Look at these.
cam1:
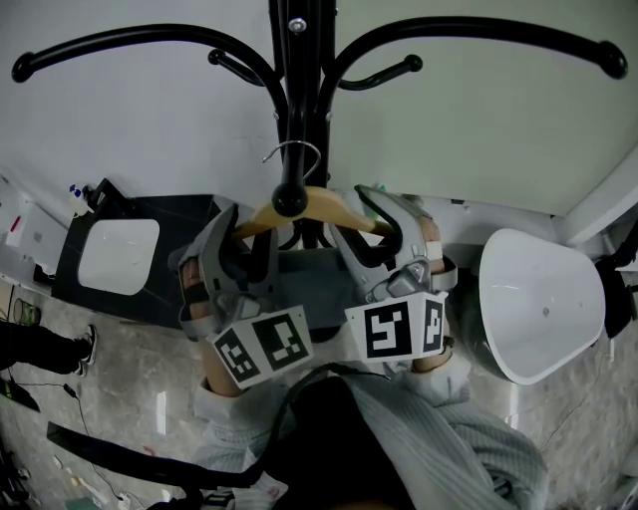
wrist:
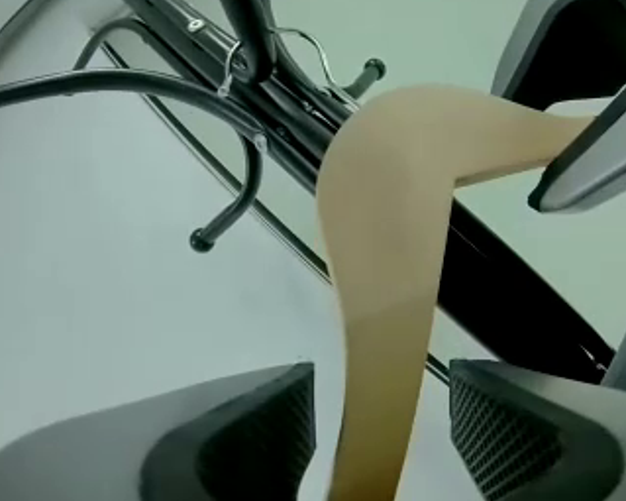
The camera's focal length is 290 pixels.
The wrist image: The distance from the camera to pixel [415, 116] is 10.8 centimetres.
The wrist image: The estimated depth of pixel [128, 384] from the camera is 60.5 centimetres.
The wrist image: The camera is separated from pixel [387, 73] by 71.3 centimetres.
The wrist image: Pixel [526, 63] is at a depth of 10.1 centimetres.
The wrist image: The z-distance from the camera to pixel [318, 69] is 74.3 centimetres.
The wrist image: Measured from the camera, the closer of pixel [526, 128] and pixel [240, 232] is pixel [526, 128].
